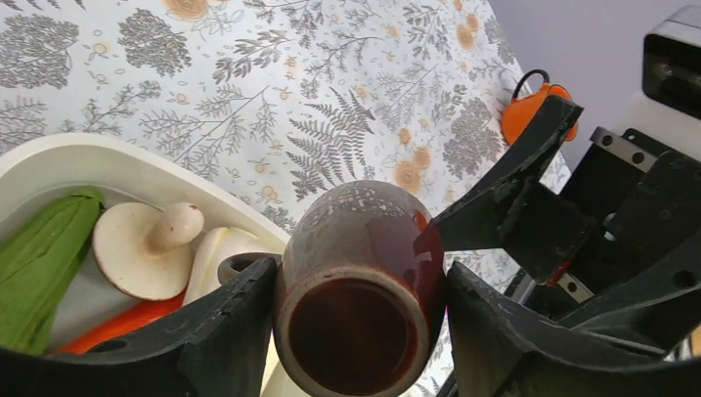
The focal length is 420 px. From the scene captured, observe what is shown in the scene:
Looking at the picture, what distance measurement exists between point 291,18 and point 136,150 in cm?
26.9

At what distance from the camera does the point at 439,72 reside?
0.616 metres

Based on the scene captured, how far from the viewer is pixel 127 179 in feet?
1.059

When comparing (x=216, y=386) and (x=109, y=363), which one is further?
(x=216, y=386)

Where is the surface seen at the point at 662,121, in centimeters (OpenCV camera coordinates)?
(16.1, -4.0, 21.0)

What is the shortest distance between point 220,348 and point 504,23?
0.795m

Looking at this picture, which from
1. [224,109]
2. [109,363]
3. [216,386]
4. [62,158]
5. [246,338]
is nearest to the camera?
[109,363]

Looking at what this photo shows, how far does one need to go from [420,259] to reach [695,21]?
18.0cm

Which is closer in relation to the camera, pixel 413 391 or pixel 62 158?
pixel 62 158

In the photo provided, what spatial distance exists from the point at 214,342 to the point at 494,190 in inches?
7.35

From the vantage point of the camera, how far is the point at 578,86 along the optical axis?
0.769 metres

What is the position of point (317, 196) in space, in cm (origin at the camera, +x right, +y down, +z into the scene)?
(-3.6, -0.2, 46.4)

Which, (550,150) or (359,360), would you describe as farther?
(550,150)

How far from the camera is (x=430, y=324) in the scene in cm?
11.0

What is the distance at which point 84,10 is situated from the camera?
366mm

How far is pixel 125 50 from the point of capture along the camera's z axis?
0.379 m

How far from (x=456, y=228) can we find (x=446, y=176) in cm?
36.2

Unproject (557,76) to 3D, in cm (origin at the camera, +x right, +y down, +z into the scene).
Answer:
(39.1, -22.9, 78.4)

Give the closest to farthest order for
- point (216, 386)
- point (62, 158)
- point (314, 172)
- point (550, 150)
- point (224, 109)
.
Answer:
point (216, 386)
point (550, 150)
point (62, 158)
point (224, 109)
point (314, 172)

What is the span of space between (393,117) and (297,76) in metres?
0.140

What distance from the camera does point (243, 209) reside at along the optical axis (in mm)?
330

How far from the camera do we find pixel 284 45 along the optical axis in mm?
473

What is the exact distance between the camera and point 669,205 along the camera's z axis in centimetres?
19.4
